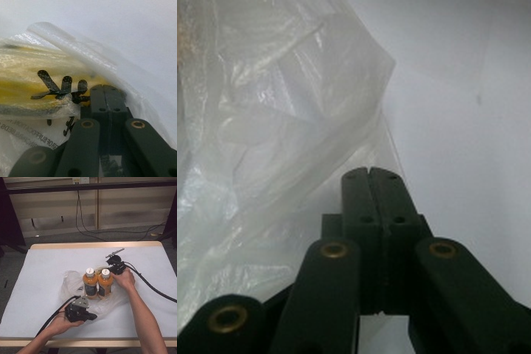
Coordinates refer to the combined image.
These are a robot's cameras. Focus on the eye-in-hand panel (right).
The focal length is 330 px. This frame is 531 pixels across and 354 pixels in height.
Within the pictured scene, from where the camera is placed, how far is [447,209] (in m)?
0.121

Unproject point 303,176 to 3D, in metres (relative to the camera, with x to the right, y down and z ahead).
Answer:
(-0.015, 0.000, 0.098)

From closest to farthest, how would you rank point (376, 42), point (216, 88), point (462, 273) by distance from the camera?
point (462, 273) < point (216, 88) < point (376, 42)

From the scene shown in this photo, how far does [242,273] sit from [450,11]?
0.166 meters

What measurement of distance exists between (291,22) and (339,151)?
8.0 cm

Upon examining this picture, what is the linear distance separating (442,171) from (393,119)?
0.029m

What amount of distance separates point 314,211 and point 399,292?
0.033 meters

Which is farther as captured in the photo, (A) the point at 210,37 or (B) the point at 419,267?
(A) the point at 210,37

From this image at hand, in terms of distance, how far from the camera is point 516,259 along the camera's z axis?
117mm

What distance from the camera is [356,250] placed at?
0.234 ft

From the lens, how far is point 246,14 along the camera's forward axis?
14.7cm

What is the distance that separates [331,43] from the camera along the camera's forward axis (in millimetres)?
149

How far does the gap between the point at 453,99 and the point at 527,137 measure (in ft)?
0.113

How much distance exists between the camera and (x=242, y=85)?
0.404 ft

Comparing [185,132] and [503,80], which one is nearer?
[185,132]

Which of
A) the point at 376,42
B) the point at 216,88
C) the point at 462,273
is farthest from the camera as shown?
the point at 376,42

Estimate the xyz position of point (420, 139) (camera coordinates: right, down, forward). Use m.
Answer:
(0.026, -0.015, 0.134)

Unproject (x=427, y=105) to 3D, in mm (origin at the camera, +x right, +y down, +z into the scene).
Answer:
(31, -30, 143)

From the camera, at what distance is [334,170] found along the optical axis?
4.07 inches

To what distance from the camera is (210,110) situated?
4.21 inches

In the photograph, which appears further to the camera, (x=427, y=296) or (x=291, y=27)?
(x=291, y=27)

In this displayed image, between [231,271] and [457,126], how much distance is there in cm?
10.4

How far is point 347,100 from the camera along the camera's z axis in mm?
124
